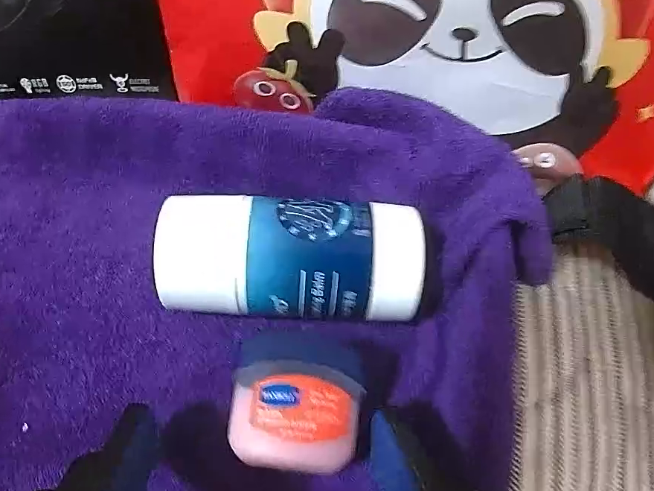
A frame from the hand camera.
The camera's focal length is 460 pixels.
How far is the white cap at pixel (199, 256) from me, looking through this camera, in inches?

4.9 inches.

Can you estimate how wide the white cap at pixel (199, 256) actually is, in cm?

I'd put it at 2.6 centimeters.

